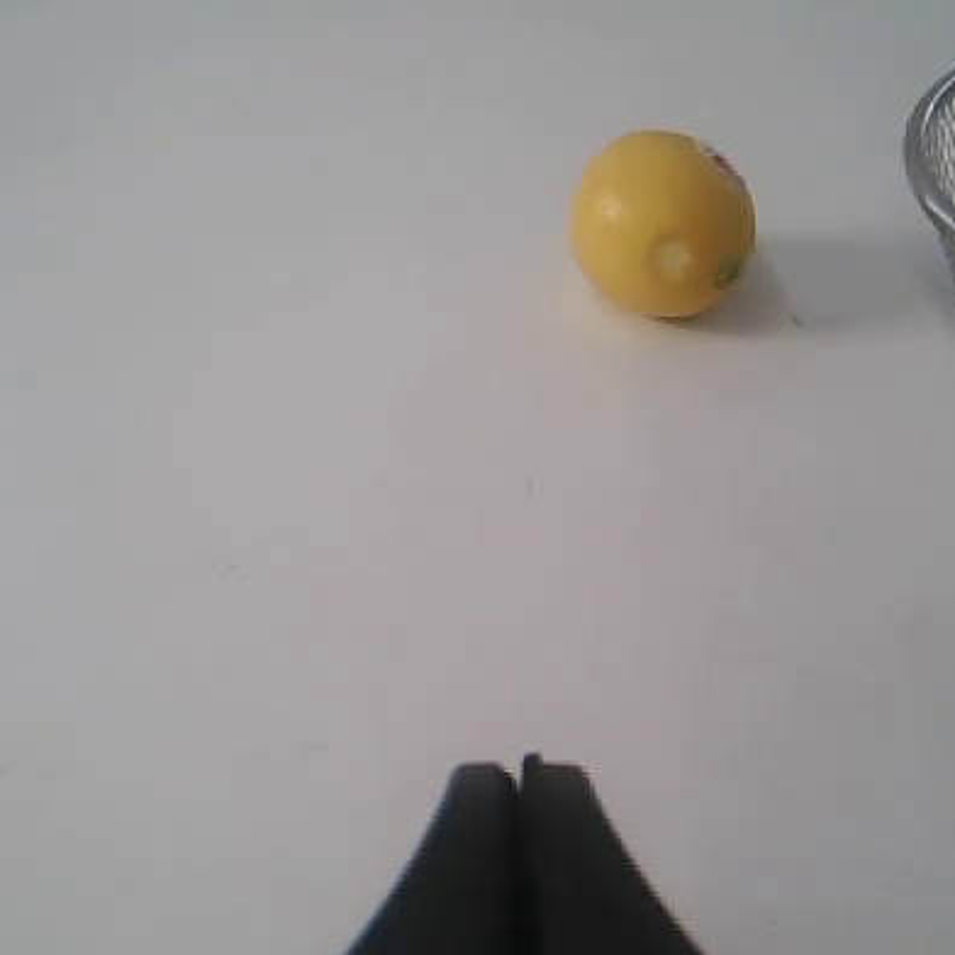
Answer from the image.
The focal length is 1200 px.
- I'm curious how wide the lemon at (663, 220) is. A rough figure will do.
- Around 6 centimetres
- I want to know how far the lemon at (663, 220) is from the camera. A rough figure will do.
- Around 36 centimetres
